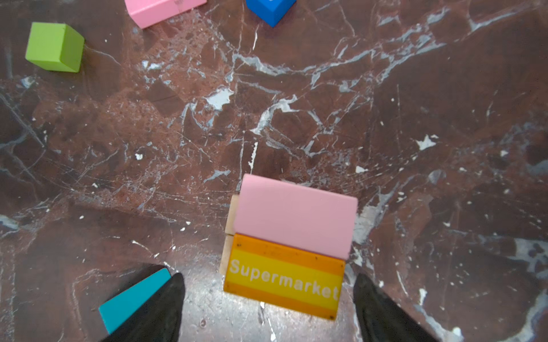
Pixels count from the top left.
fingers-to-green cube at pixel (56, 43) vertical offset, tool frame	up 0.104 metres
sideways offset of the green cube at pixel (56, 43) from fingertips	left 0.165 metres
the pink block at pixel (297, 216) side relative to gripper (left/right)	right
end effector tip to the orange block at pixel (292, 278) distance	0.014 metres
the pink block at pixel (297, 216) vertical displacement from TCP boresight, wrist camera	up 0.023 metres
